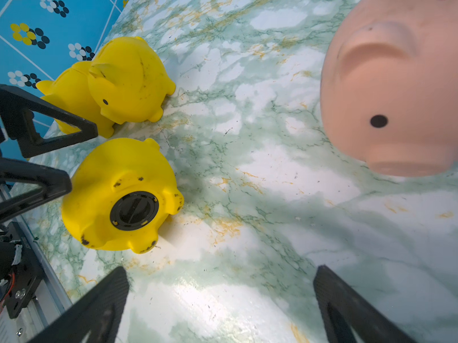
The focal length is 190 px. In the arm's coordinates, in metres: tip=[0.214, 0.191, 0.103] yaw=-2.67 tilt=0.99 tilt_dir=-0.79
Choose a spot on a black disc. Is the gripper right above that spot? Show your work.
Black disc: pixel (133, 212)
Where the gripper would land: (260, 274)
Offset right in the image ≈ -0.103 m
Offset up in the image ≈ 0.048 m
Image right, in the arm's axes = (cos(yaw), sin(yaw)) = (cos(-2.67), sin(-2.67)) = (-0.891, -0.454)
Image up, in the arm's axes = (-sin(yaw), cos(yaw)) = (0.454, -0.891)
Move = offset right * image right + offset up * image up = -0.103 * (-0.891, -0.454) + 0.048 * (0.454, -0.891) = (0.114, 0.004) m
Target = tip + move = (0.214, 0.191) + (0.114, 0.004) = (0.328, 0.195) m
Length of the move = sqrt(0.114^2 + 0.004^2) = 0.114 m
Lined up (within 0.02 m)? 0.114 >= 0.02, so no
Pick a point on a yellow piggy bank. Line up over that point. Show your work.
Yellow piggy bank: pixel (131, 83)
Where the gripper would land: (260, 274)
Offset right in the image ≈ -0.138 m
Offset up in the image ≈ 0.212 m
Image right, in the arm's axes = (cos(yaw), sin(yaw)) = (cos(-2.67), sin(-2.67)) = (-0.891, -0.454)
Image up, in the arm's axes = (-sin(yaw), cos(yaw)) = (0.454, -0.891)
Move = offset right * image right + offset up * image up = -0.138 * (-0.891, -0.454) + 0.212 * (0.454, -0.891) = (0.219, -0.126) m
Target = tip + move = (0.214, 0.191) + (0.219, -0.126) = (0.433, 0.065) m
Length of the move = sqrt(0.219^2 + (-0.126)^2) = 0.253 m
Lined up already (within 0.02 m)? 0.253 >= 0.02, so no
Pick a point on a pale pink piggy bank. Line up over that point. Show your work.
Pale pink piggy bank: pixel (400, 95)
Where the gripper would land: (260, 274)
Offset right in the image ≈ 0.097 m
Offset up in the image ≈ 0.076 m
Image right, in the arm's axes = (cos(yaw), sin(yaw)) = (cos(-2.67), sin(-2.67)) = (-0.891, -0.454)
Image up, in the arm's axes = (-sin(yaw), cos(yaw)) = (0.454, -0.891)
Move = offset right * image right + offset up * image up = 0.097 * (-0.891, -0.454) + 0.076 * (0.454, -0.891) = (-0.052, -0.112) m
Target = tip + move = (0.214, 0.191) + (-0.052, -0.112) = (0.162, 0.079) m
Length of the move = sqrt((-0.052)^2 + (-0.112)^2) = 0.123 m
Lined up already (within 0.02 m)? 0.123 >= 0.02, so no
